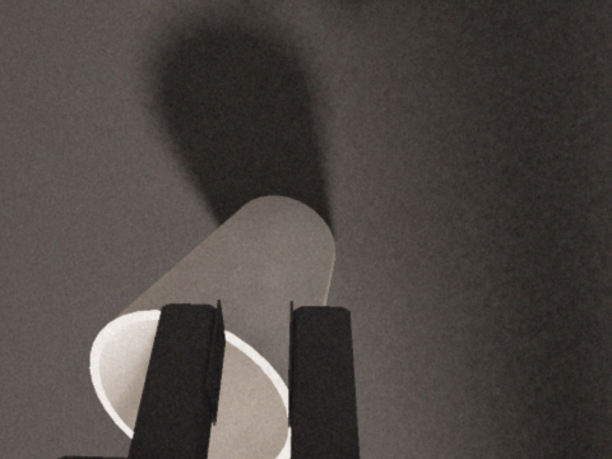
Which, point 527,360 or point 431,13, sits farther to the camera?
point 527,360

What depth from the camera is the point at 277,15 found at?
0.196 metres

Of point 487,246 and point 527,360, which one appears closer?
point 487,246

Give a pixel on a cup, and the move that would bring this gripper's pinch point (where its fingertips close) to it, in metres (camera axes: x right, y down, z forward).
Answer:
(255, 310), offset (-0.003, 0.001, 0.026)

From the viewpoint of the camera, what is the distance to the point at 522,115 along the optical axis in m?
0.192

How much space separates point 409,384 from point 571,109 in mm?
138

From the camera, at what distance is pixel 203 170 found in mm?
235

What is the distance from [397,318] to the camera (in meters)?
0.246

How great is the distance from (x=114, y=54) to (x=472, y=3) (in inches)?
5.23

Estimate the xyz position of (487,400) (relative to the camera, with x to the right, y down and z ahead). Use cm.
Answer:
(8.0, 7.6, 25.5)

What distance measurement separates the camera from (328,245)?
0.225m

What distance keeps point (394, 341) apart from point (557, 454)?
0.294 ft

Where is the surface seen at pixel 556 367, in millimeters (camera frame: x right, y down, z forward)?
(102, 56, 237)

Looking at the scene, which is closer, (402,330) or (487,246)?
(487,246)

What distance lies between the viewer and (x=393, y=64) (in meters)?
0.194

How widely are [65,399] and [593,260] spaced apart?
29.8cm

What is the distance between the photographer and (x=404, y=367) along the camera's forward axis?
25.8 cm

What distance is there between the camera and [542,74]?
0.184 meters
